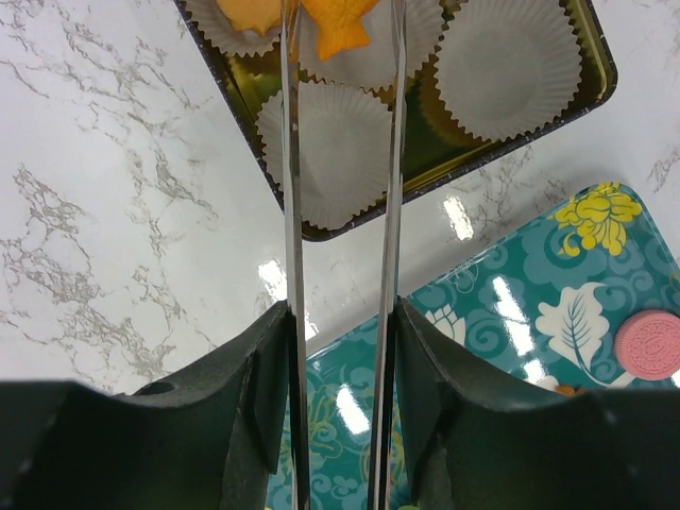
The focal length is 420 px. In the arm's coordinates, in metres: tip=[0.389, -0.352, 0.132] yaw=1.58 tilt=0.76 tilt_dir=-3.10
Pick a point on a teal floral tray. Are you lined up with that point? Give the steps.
Teal floral tray: pixel (589, 265)
Going straight down, the gripper lands at: (350, 263)
Offset right in the picture ≈ 0.148 m
Offset up in the picture ≈ -0.001 m
Picture right, in the arm's axes = (cos(yaw), sin(yaw)) = (cos(1.58), sin(1.58)) = (-0.009, 1.000)
Picture up, in the arm's axes = (-sin(yaw), cos(yaw)) = (-1.000, -0.009)
Move = offset right * picture right + offset up * picture up = 0.148 * (-0.009, 1.000) + (-0.001) * (-1.000, -0.009) = (0.000, 0.148) m
New position = tip + move = (0.389, -0.352) + (0.000, 0.148) = (0.389, -0.204) m
Length of the move = sqrt(0.000^2 + 0.148^2) = 0.148 m
Lined up (within 0.02 m)? 0.148 >= 0.02, so no
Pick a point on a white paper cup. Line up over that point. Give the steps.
White paper cup: pixel (508, 66)
Going straight down, the gripper lands at: (350, 263)
Offset right in the picture ≈ 0.089 m
Offset up in the picture ≈ 0.112 m
Picture right, in the arm's axes = (cos(yaw), sin(yaw)) = (cos(1.58), sin(1.58)) = (-0.009, 1.000)
Picture up, in the arm's axes = (-sin(yaw), cos(yaw)) = (-1.000, -0.009)
Move = offset right * picture right + offset up * picture up = 0.089 * (-0.009, 1.000) + 0.112 * (-1.000, -0.009) = (-0.113, 0.088) m
New position = tip + move = (0.389, -0.352) + (-0.113, 0.088) = (0.276, -0.264) m
Length of the move = sqrt((-0.113)^2 + 0.088^2) = 0.143 m
Lined up to begin with (within 0.02 m)? 0.143 >= 0.02, so no
